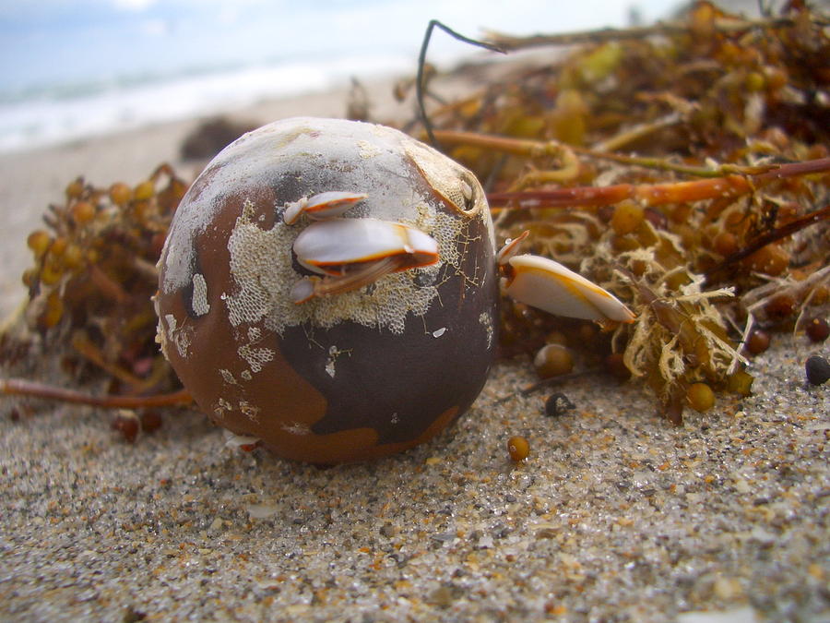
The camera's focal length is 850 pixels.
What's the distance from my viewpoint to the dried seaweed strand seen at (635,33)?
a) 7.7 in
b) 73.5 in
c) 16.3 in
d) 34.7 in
a)
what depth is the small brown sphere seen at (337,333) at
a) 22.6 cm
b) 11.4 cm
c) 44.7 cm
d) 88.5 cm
b)
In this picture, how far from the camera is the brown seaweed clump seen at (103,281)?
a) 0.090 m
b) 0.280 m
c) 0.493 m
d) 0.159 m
d)
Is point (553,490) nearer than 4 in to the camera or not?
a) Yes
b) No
b)
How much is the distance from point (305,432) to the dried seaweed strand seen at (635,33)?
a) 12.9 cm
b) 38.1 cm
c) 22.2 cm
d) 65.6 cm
a)
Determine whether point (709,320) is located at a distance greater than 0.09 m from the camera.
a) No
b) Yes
b)
